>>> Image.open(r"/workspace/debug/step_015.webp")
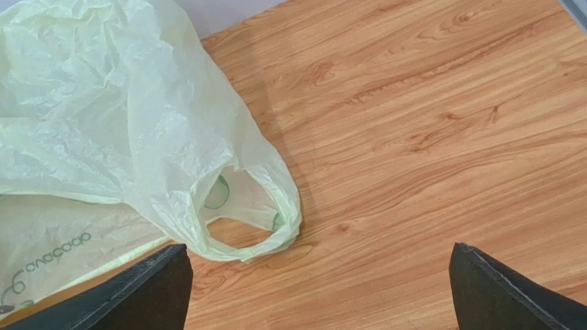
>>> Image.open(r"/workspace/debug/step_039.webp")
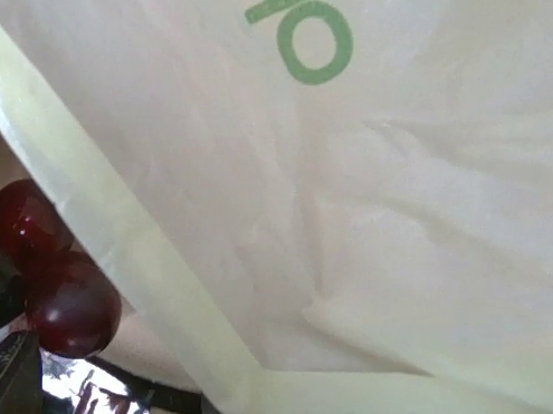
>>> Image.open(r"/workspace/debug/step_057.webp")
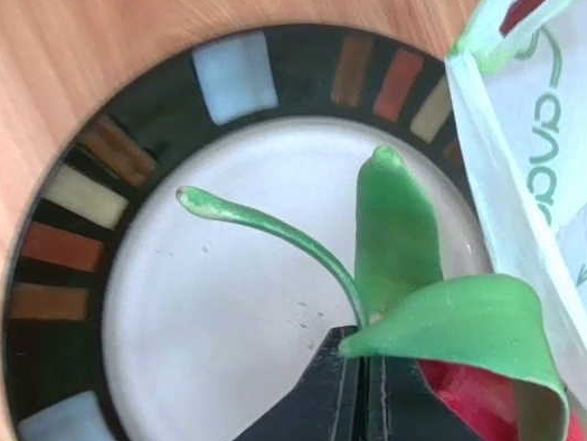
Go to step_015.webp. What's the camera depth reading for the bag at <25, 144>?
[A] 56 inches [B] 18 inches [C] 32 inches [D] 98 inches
[B]
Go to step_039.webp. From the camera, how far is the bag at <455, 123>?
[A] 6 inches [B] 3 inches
[A]
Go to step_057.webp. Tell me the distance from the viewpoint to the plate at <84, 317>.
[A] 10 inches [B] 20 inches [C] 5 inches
[A]
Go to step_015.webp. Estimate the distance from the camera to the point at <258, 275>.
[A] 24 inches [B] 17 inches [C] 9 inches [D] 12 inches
[B]
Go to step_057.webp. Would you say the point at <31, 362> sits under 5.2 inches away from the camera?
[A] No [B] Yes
[A]
